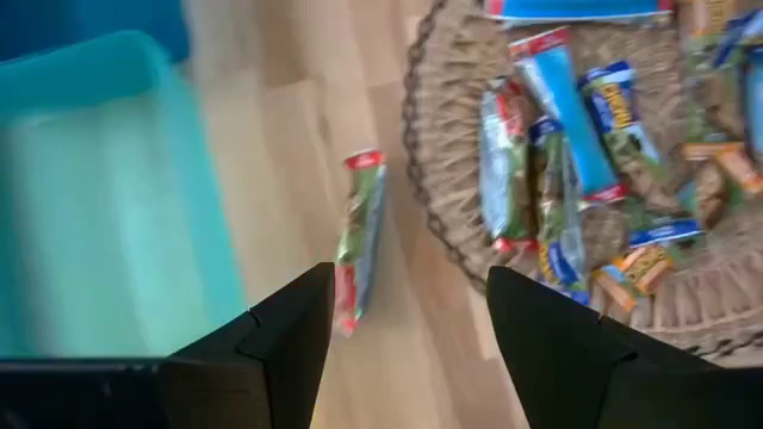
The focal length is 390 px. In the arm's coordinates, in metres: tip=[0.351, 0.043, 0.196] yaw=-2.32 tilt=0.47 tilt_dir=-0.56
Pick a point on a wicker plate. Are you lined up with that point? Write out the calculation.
Wicker plate: pixel (703, 311)
Going straight down, the gripper lands at: (423, 271)
Error right in the image ≈ 0.211 m
Error up in the image ≈ -0.030 m
Image right, in the arm's axes = (cos(yaw), sin(yaw)) = (cos(-2.32), sin(-2.32)) = (-0.681, -0.732)
Image up, in the arm's axes = (-sin(yaw), cos(yaw)) = (0.732, -0.681)
Move = error right × image right + error up × image up = 0.211 × (-0.681, -0.732) + (-0.030) × (0.732, -0.681) = (-0.166, -0.134) m
Goal = tip + move = (0.351, 0.043) + (-0.166, -0.134) = (0.185, -0.091) m
Length of the move = √((-0.166)² + (-0.134)²) = 0.213 m
Lined up (within 0.02 m)? 0.213 ≥ 0.02, so no
